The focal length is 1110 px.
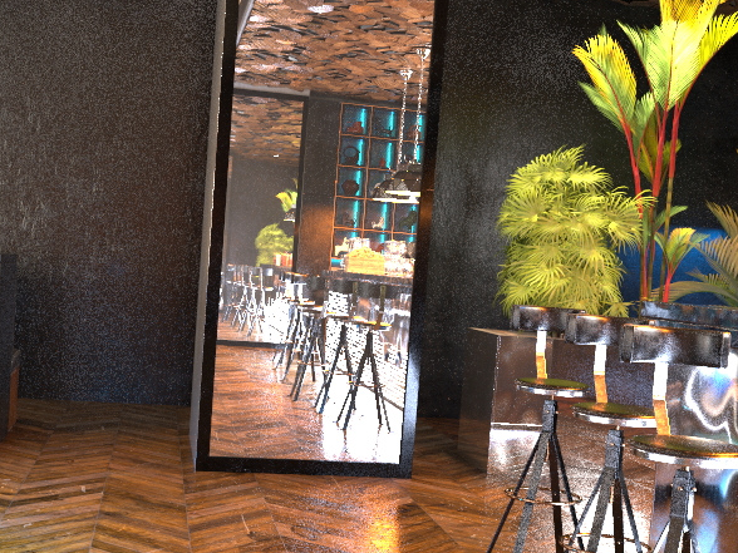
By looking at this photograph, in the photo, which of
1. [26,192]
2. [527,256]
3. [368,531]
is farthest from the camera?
[26,192]

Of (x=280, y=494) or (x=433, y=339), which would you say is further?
(x=433, y=339)

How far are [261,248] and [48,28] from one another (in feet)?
11.5

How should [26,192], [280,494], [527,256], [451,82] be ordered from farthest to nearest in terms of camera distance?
[451,82], [26,192], [527,256], [280,494]

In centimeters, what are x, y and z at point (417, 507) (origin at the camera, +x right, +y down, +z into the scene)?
(25, 120, 571)

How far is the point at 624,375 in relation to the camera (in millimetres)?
6978

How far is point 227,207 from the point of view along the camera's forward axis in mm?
6294

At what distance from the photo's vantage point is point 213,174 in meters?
6.31

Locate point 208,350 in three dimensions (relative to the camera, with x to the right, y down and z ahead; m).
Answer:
(-0.90, 0.42, 6.26)

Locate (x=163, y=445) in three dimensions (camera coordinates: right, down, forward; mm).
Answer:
(-1296, 1072, 7029)

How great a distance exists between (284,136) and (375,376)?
1.47m

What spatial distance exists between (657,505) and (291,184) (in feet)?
9.15

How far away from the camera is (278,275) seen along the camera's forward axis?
635cm

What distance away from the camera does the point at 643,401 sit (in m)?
7.01

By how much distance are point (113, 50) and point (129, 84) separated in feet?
0.92

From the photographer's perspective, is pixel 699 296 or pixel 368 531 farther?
pixel 699 296

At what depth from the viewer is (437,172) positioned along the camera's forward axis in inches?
367

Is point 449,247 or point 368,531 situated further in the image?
point 449,247

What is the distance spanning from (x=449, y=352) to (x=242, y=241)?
137 inches

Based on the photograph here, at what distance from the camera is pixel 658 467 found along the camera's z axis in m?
4.75

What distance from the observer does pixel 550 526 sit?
5475 mm

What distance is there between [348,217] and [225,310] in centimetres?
88

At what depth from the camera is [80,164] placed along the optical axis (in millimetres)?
8805
